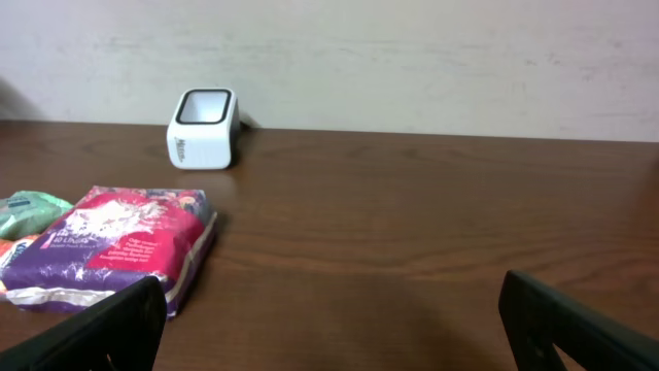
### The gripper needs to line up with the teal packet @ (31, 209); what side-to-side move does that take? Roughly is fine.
0.30 meters to the left, roughly.

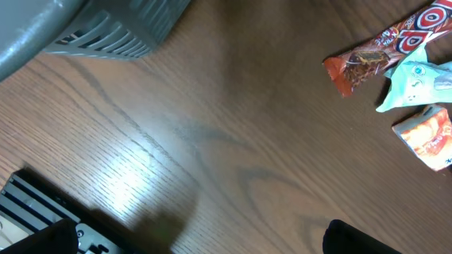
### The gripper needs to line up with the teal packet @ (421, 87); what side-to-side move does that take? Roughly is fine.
0.25 meters to the right, roughly.

